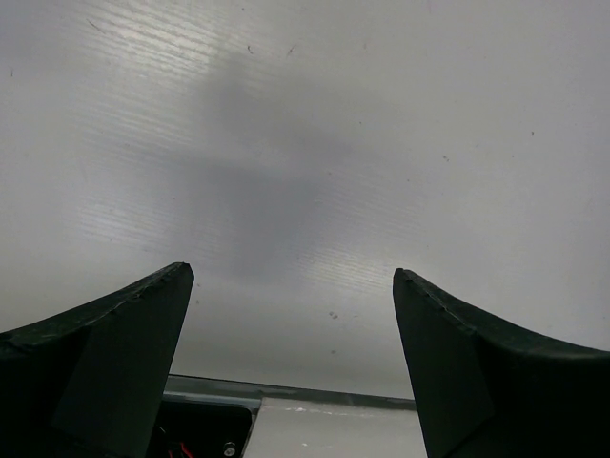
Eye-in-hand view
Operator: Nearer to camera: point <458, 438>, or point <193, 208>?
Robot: Point <458, 438>
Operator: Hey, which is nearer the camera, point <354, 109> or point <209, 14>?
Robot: Point <209, 14>
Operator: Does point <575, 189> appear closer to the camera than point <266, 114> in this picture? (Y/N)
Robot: N
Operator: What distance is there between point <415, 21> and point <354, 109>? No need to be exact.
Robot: 70 mm
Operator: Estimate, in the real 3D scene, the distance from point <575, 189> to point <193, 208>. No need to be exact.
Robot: 326 mm
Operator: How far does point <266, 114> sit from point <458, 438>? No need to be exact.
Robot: 220 mm
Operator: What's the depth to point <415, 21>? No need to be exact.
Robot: 251 mm
